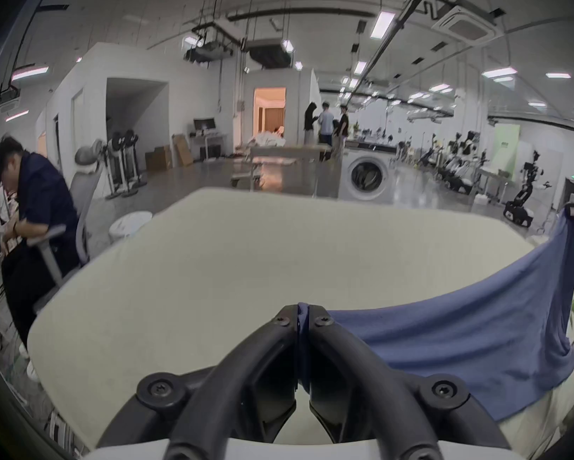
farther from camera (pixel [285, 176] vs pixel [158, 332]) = Pixel [285, 176].
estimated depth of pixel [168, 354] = 28.5cm.
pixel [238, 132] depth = 631.7cm.
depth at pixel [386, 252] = 59.0cm.
